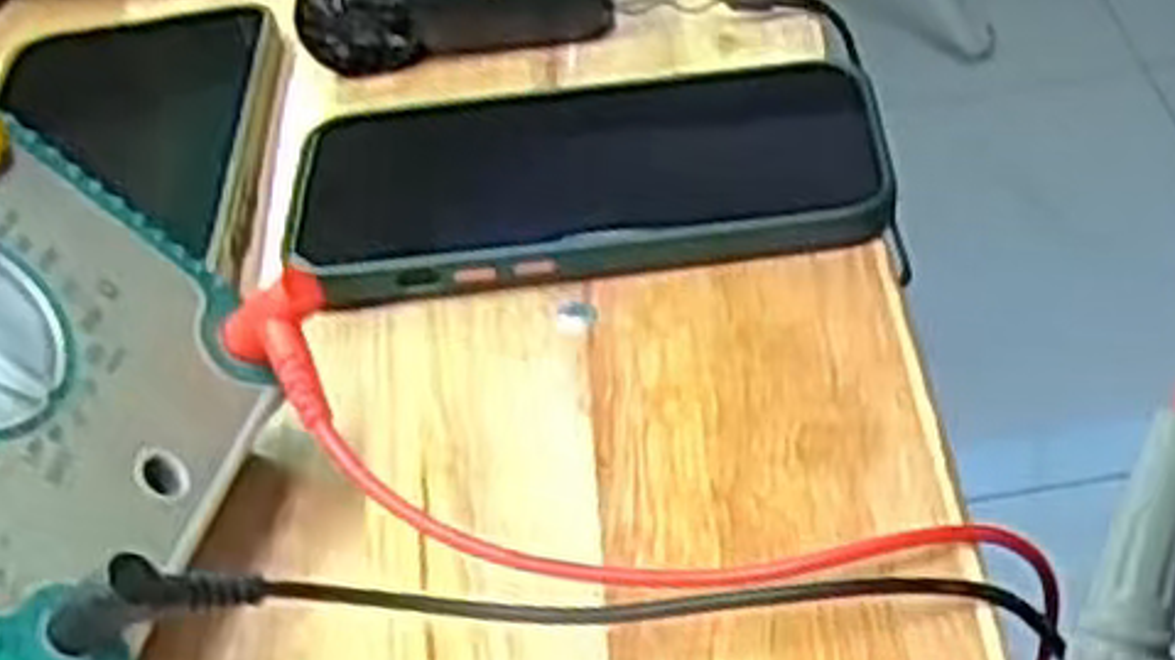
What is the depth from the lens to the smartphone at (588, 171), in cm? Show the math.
Edges: (285, 224), (888, 148)
True span across the line of sight ≈ 15.5 cm
Apparent span = sqrt((888 - 285)^2 + (224 - 148)^2) = 608 px
Focal length ≈ 1700 px
Distance from the camera = focal length * true span / apparent span = 1700 * 15.5 / 608 = 43.3 cm
